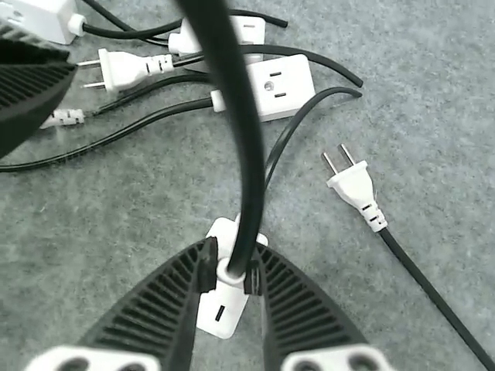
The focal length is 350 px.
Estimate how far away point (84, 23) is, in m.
0.206
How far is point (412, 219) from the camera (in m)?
0.206
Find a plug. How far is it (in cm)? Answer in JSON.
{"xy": [353, 185], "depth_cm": 19.7}
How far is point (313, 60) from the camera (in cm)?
22.3
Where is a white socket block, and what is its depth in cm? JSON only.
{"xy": [282, 86], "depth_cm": 19.4}
